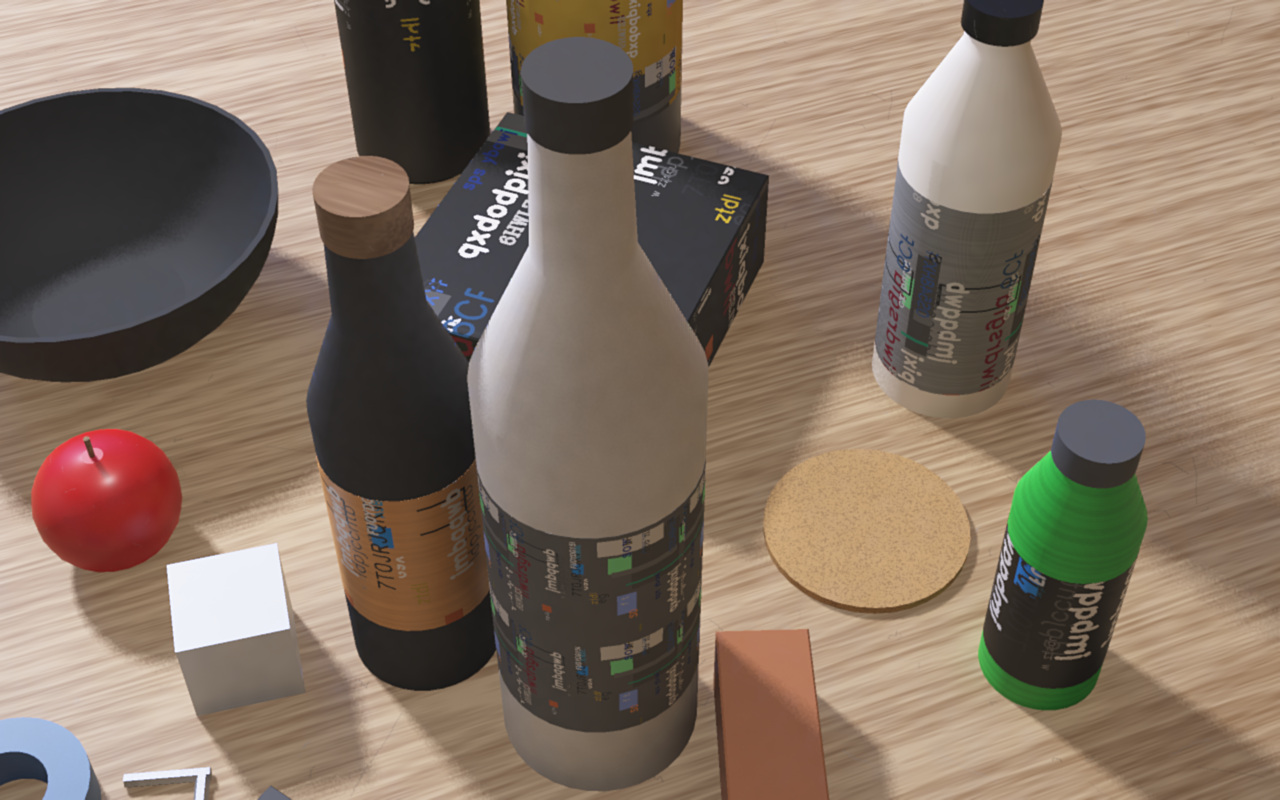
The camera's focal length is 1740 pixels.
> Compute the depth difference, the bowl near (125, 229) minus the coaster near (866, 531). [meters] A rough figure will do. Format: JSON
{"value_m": 0.13}
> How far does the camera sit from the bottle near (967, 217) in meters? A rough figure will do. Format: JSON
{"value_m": 0.71}
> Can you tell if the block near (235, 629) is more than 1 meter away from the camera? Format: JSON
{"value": false}
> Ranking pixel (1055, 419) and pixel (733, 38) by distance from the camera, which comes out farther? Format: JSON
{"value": "pixel (733, 38)"}
